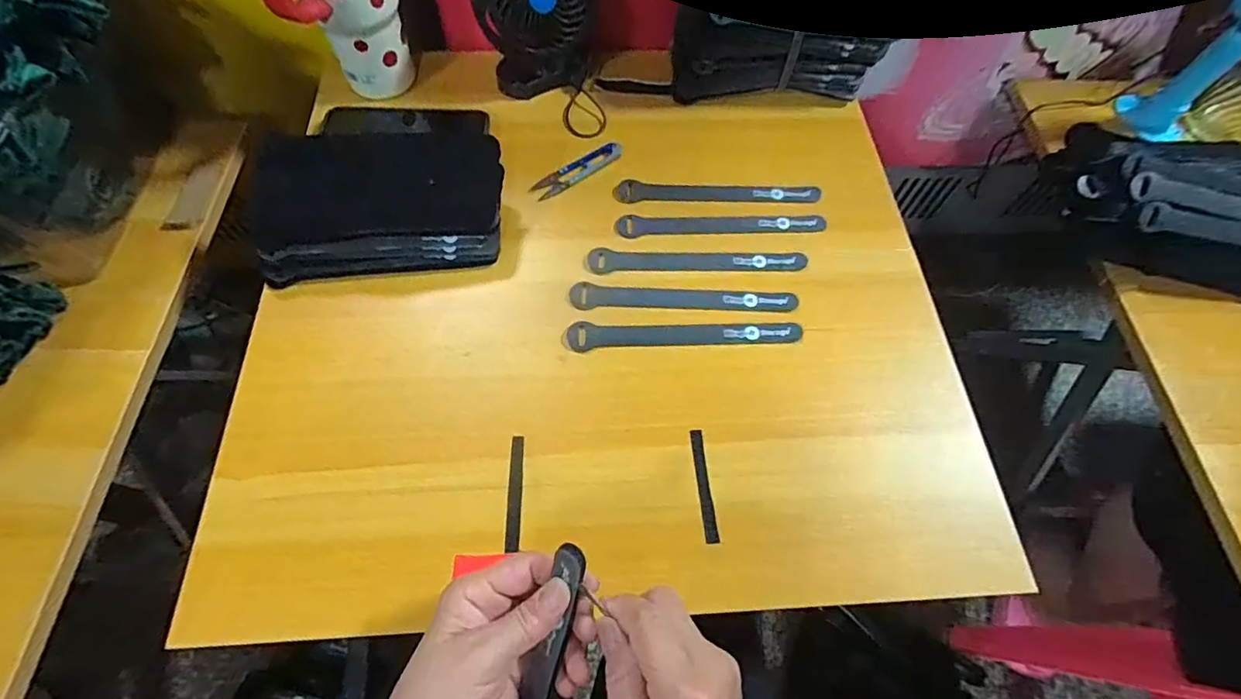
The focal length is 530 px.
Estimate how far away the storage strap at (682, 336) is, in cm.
44.9
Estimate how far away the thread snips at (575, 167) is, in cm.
52.3
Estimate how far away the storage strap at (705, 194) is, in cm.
52.0
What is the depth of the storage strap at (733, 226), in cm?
50.2
